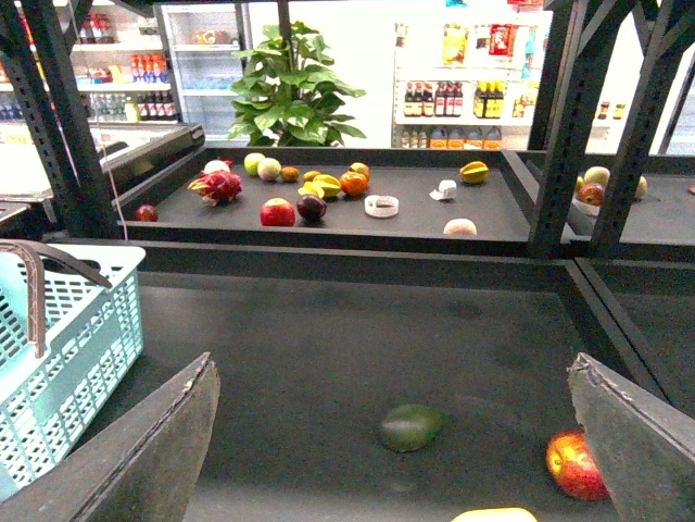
Question: Let me know the depth of the red apple located at (577,467). Use centimeters.
Answer: It's about 50.7 centimeters away.

Question: Figure out the depth difference between point (580,141) and the closer point (611,36)
Use centimeters.
Answer: Point (580,141) is farther by 11.0 centimeters.

Question: For this image, determine the depth of point (169,480). Use centimeters.
Answer: Looks like 7.8 centimeters.

Question: Which is closer to where the photo was taken from, point (250,375) or point (330,323)?
Answer: It looks like point (250,375) is nearer.

